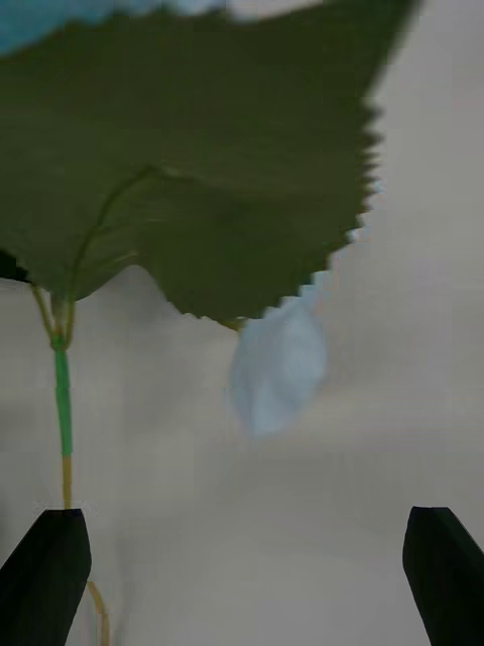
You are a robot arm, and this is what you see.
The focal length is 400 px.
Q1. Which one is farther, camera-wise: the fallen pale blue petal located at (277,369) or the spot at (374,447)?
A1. spot at (374,447)

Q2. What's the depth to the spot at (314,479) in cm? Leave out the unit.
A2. 19.3

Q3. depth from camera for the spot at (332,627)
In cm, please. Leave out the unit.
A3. 21.6

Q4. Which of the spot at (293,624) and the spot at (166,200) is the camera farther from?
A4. spot at (293,624)

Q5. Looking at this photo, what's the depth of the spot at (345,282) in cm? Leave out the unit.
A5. 17.0

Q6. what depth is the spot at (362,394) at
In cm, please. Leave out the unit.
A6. 18.3

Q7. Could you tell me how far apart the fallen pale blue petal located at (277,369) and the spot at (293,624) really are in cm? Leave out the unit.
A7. 19.9

